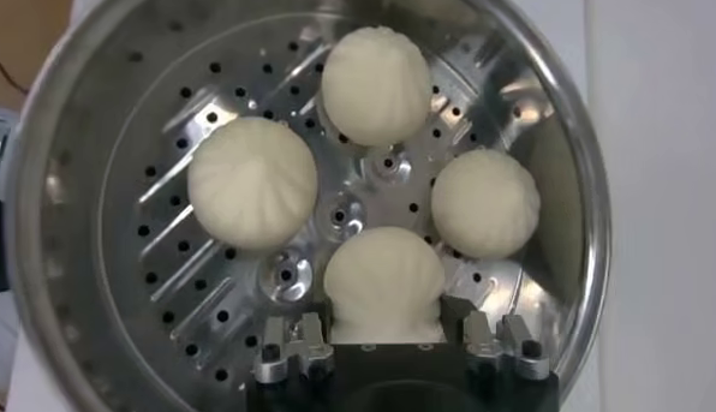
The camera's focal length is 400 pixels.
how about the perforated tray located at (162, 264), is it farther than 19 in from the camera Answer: nope
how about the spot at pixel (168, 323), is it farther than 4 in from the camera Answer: yep
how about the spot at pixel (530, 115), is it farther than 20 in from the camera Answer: nope
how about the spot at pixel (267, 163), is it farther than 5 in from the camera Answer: yep
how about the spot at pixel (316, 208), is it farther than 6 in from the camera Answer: yep
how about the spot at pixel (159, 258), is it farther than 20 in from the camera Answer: nope
